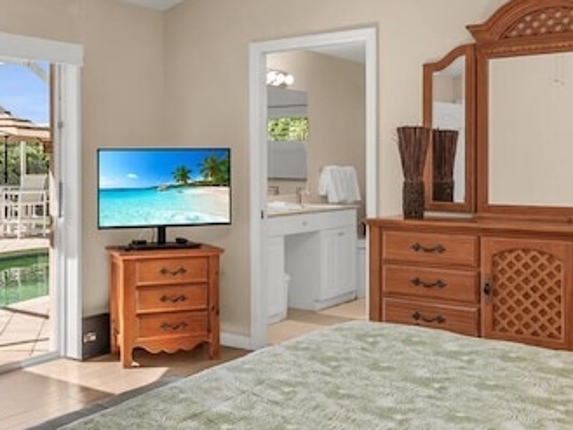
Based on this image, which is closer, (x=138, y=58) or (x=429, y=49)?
(x=429, y=49)

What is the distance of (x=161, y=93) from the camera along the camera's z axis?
538cm

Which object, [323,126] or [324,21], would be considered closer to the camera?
[324,21]

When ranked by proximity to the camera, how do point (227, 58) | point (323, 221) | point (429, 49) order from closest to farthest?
point (429, 49), point (227, 58), point (323, 221)

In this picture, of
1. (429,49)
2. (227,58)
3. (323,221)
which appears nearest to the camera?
(429,49)

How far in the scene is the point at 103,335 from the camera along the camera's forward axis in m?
4.87

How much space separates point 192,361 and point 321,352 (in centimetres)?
280

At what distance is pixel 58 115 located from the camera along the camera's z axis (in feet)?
15.4

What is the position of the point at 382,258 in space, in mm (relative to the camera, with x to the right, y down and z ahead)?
(495, 228, 3904)

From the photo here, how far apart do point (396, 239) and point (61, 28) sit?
8.18ft

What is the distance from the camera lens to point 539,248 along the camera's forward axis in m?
3.50

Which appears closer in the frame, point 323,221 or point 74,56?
point 74,56

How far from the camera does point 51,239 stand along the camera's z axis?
4.74 metres

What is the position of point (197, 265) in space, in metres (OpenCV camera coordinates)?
(-0.59, 0.33, 4.73)

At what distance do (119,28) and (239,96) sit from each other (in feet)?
3.20

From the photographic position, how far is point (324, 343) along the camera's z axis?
7.30 ft

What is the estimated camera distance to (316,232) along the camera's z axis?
250 inches

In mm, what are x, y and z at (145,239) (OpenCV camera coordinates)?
(-1027, 177, 5172)

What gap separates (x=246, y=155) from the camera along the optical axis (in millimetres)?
5035

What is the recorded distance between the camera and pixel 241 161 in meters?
5.07

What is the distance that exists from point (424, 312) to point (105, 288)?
2.25 metres

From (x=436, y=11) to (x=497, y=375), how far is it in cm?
281

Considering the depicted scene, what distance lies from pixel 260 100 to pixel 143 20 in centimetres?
108
